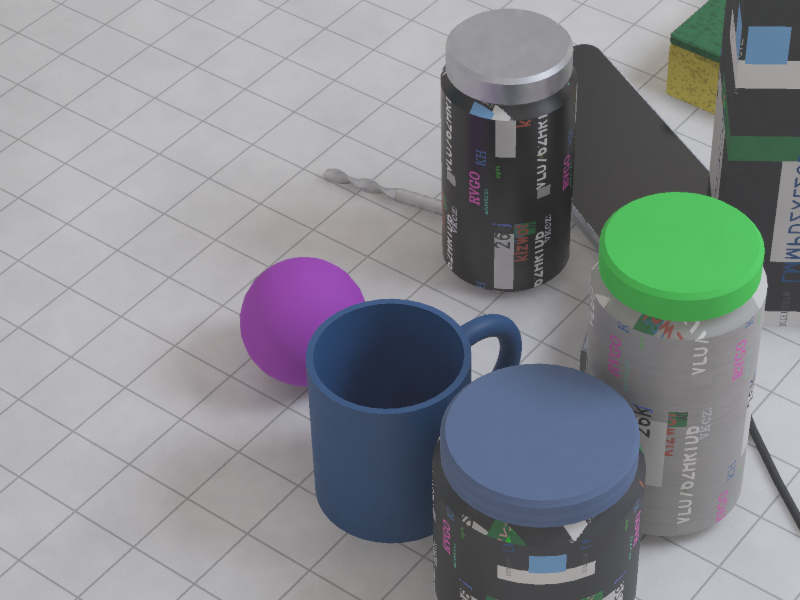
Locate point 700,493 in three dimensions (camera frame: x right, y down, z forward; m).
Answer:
(0.125, 0.080, 0.881)

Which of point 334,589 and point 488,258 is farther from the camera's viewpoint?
point 488,258

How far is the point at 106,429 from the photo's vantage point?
95.8 centimetres

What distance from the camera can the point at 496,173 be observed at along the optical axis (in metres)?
0.963

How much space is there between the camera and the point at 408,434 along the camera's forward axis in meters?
0.861

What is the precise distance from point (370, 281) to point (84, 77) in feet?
0.760

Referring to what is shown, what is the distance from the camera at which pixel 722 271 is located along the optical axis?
0.817 m

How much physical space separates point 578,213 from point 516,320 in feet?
0.251

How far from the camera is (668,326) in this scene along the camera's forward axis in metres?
0.820

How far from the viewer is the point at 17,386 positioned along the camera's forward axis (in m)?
0.980

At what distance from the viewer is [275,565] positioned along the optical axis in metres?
0.897

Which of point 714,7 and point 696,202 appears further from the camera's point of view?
point 714,7

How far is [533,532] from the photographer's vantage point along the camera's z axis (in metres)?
0.804

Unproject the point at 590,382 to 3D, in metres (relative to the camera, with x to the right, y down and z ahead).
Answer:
(0.075, 0.033, 0.839)

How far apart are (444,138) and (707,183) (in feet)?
0.528

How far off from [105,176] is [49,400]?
0.532 feet
